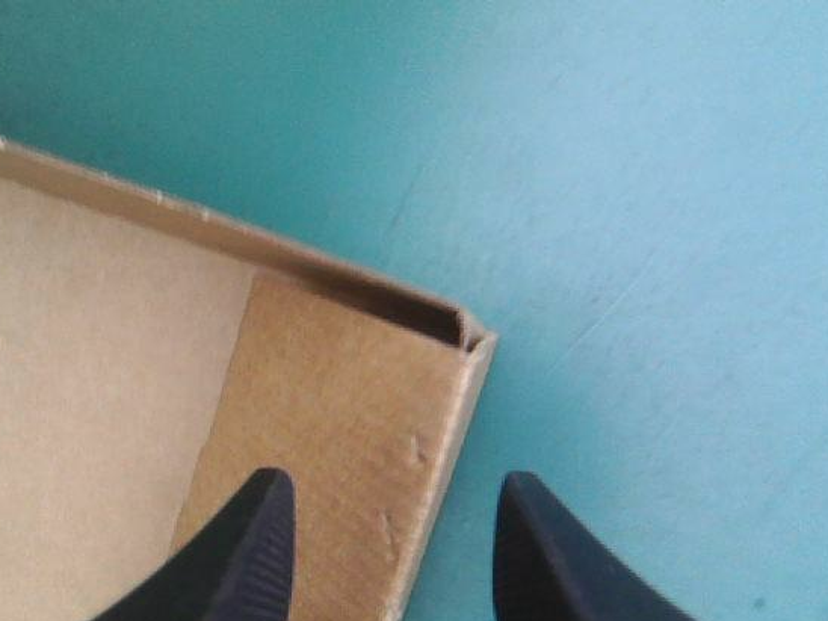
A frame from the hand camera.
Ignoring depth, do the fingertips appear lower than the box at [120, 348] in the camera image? Yes
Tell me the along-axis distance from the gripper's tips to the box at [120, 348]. 168 mm
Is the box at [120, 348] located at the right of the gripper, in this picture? No
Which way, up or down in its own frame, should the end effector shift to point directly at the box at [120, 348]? Down
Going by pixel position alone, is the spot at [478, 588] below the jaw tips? Yes
